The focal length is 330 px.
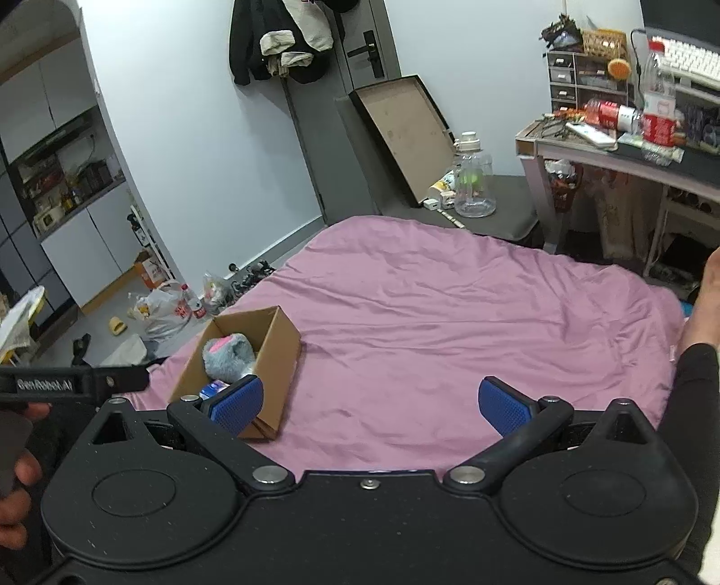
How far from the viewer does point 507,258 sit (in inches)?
23.39

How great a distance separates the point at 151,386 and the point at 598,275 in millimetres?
889

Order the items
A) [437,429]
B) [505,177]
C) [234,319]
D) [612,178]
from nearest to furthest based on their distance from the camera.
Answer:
1. [437,429]
2. [234,319]
3. [612,178]
4. [505,177]

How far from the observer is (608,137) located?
1.438 ft

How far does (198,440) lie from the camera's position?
0.065 metres

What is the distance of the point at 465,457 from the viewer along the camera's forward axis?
13.51 inches

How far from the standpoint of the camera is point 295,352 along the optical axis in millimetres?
523

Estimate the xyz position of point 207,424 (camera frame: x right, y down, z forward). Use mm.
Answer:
(-40, 32, 72)

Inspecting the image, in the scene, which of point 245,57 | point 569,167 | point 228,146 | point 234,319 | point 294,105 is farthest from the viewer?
point 294,105

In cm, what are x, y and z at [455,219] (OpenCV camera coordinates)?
(22.5, -20.4, 85.0)

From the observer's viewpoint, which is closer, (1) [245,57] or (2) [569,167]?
(2) [569,167]

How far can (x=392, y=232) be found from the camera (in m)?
0.790

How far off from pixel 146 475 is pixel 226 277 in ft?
5.608

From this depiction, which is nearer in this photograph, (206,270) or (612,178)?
(612,178)

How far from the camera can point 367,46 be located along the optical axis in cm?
103.2

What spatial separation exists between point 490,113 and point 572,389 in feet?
3.067

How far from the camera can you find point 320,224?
196.1 cm

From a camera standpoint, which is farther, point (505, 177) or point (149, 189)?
point (149, 189)

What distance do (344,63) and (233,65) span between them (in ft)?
1.778

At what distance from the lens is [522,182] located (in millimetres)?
951

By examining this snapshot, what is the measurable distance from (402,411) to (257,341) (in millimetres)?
294

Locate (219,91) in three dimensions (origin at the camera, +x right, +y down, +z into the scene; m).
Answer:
(-0.713, -0.973, 1.254)

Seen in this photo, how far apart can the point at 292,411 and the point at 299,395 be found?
0.031m
